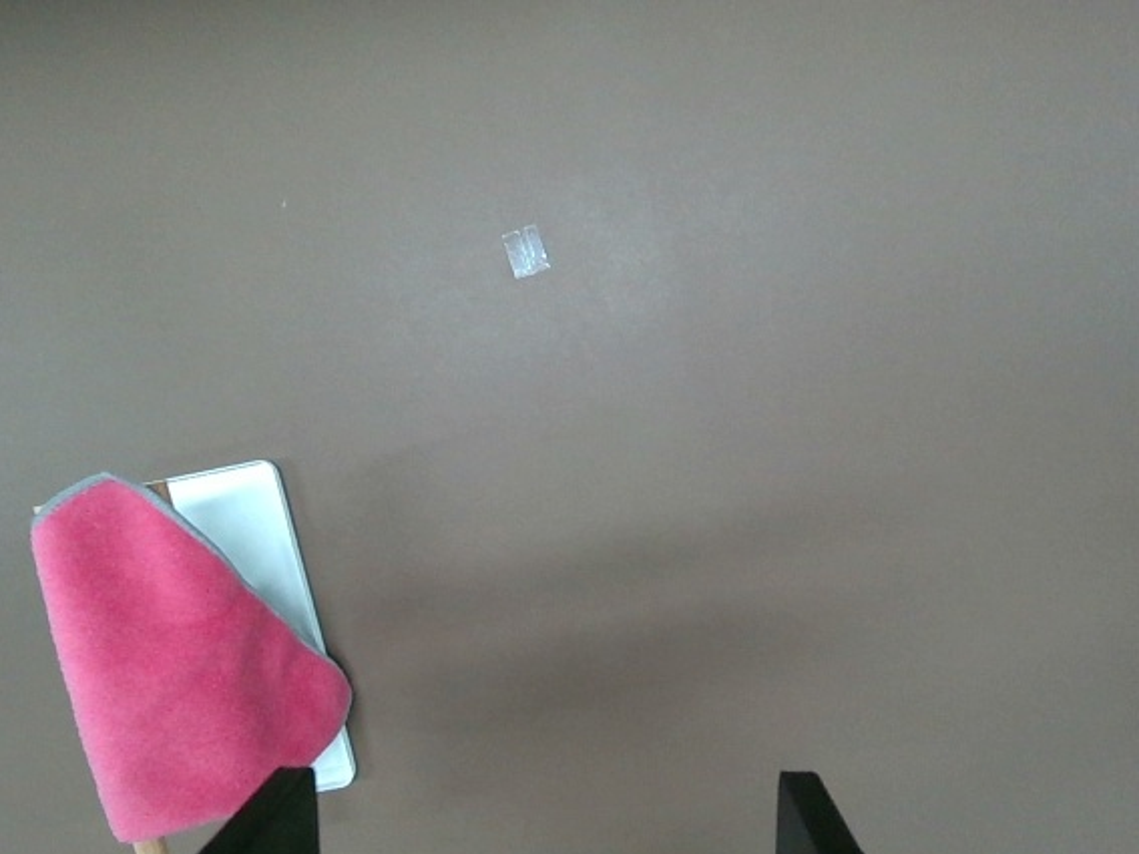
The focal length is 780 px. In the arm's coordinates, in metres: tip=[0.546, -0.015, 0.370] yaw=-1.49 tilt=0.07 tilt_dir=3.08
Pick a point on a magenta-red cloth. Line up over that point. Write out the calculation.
Magenta-red cloth: pixel (199, 694)
Spot straight below the gripper: (591, 494)
Offset right in the picture ≈ -0.219 m
Offset up in the picture ≈ -0.091 m
Picture right, in the arm's axes = (cos(yaw), sin(yaw)) = (cos(-1.49), sin(-1.49)) = (0.081, -0.997)
Picture up, in the arm's axes = (-sin(yaw), cos(yaw)) = (0.997, 0.081)
Move = offset right × picture right + offset up × picture up = -0.219 × (0.081, -0.997) + (-0.091) × (0.997, 0.081) = (-0.108, 0.211) m
Goal = tip + move = (0.546, -0.015) + (-0.108, 0.211) = (0.438, 0.196) m
Length of the move = √((-0.108)² + 0.211²) = 0.237 m
Lined up to begin with (within 0.02 m)? 0.237 ≥ 0.02, so no
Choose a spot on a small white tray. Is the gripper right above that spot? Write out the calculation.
Small white tray: pixel (236, 503)
Spot straight below the gripper: (591, 494)
Offset right in the picture ≈ -0.243 m
Offset up in the picture ≈ 0.000 m
Picture right, in the arm's axes = (cos(yaw), sin(yaw)) = (cos(-1.49), sin(-1.49)) = (0.081, -0.997)
Picture up, in the arm's axes = (-sin(yaw), cos(yaw)) = (0.997, 0.081)
Move = offset right × picture right + offset up × picture up = -0.243 × (0.081, -0.997) + 0.000 × (0.997, 0.081) = (-0.020, 0.242) m
Goal = tip + move = (0.546, -0.015) + (-0.020, 0.242) = (0.526, 0.227) m
Length of the move = √((-0.020)² + 0.242²) = 0.243 m
Lined up (within 0.02 m)? 0.243 ≥ 0.02, so no
